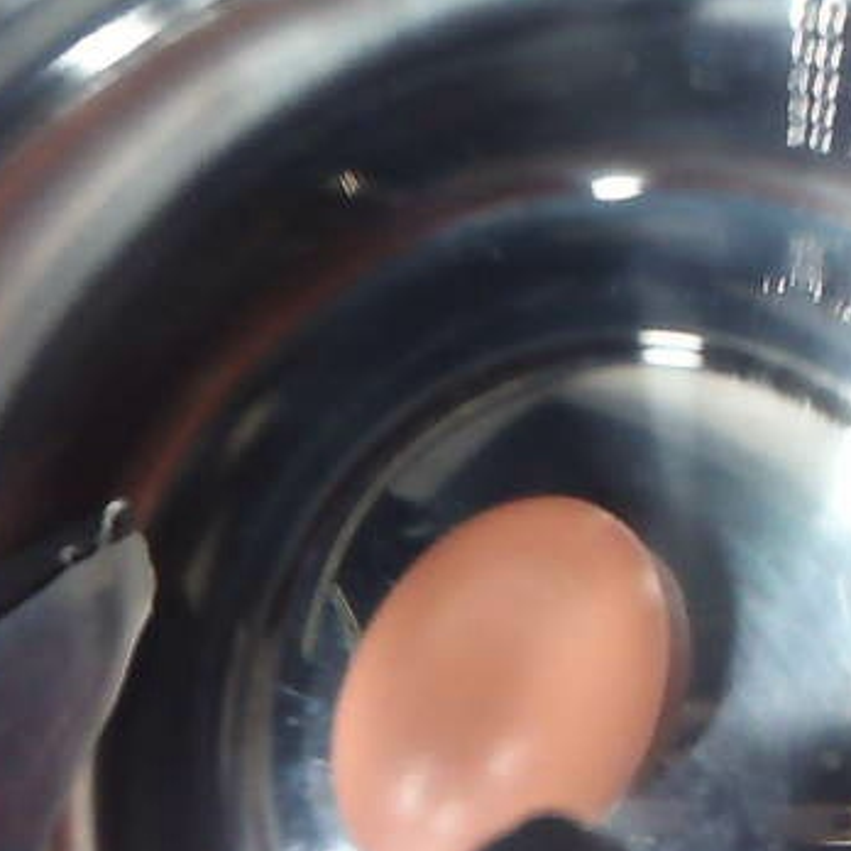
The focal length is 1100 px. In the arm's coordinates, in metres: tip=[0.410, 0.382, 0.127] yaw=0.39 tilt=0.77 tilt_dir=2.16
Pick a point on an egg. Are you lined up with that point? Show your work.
Egg: at (504, 695)
Going straight down, the gripper lands at: (551, 555)
Gap right in the picture ≈ -0.006 m
Gap up in the picture ≈ -0.017 m
Picture right, in the arm's axes = (cos(yaw), sin(yaw)) = (cos(0.39), sin(0.39)) = (0.925, 0.380)
Picture up, in the arm's axes = (-sin(yaw), cos(yaw)) = (-0.380, 0.925)
Move = gap right × picture right + gap up × picture up = -0.006 × (0.925, 0.380) + (-0.017) × (-0.380, 0.925) = (0.001, -0.018) m
New position = tip + move = (0.410, 0.382) + (0.001, -0.018) = (0.411, 0.364) m
Distance to move = √(0.001² + (-0.018)²) = 0.018 m
Lined up (within 0.02 m)? 0.018 < 0.02, so yes
